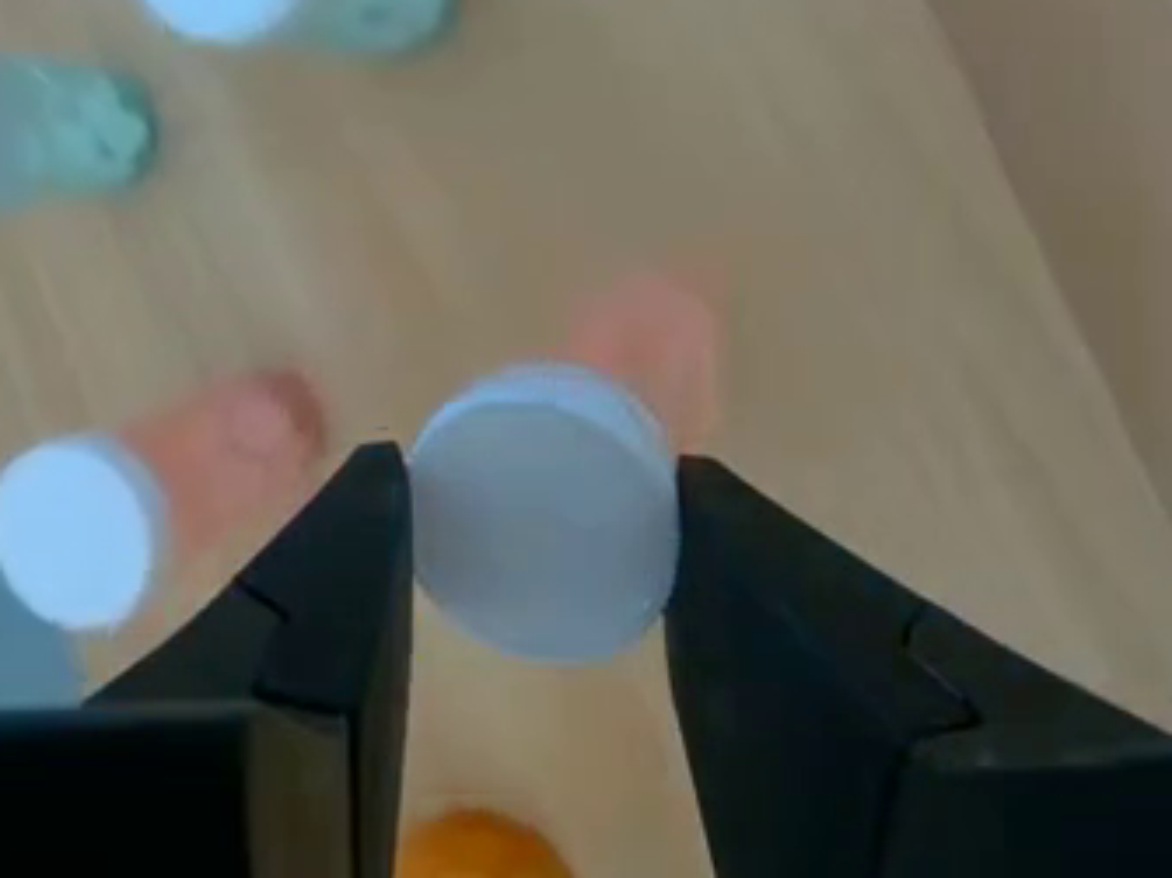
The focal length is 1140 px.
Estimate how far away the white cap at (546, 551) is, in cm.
10.5
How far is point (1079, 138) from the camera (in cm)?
20.5
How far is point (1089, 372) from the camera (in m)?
0.170
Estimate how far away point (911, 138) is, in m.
0.173
